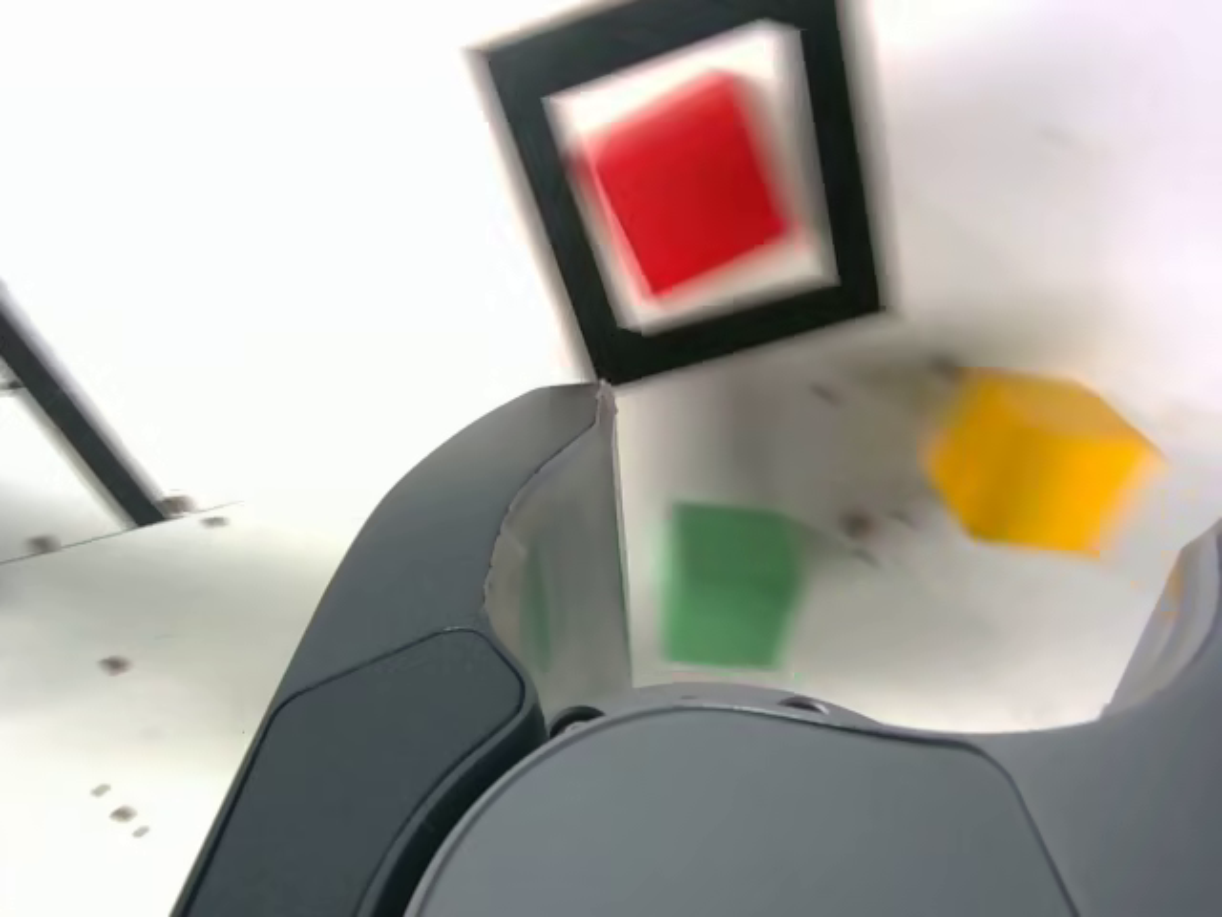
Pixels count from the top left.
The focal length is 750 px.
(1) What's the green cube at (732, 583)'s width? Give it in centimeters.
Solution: It's about 4.3 cm across.
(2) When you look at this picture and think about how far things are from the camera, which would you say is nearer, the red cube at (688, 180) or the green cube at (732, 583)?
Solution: The red cube is nearer the lens.
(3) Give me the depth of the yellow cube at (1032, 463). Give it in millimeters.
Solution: Roughly 205 mm.
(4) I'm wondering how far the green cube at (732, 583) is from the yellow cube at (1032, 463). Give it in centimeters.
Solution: Straight line: 9.6 cm.
